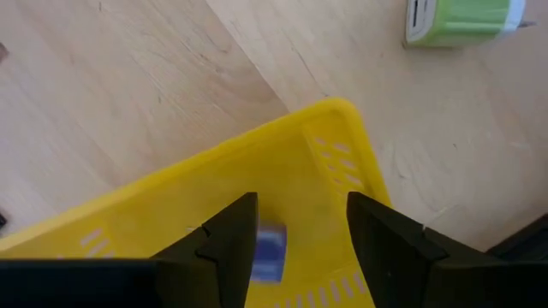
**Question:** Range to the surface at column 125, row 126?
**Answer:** 15.4 centimetres

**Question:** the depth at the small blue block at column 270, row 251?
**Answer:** 13.0 centimetres

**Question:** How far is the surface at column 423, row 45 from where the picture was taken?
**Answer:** 14.4 centimetres

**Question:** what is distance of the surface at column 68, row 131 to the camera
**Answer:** 15.4 centimetres

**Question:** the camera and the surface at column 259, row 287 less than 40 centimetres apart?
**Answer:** yes

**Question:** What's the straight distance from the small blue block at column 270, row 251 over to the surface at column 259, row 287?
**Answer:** 6.1 centimetres

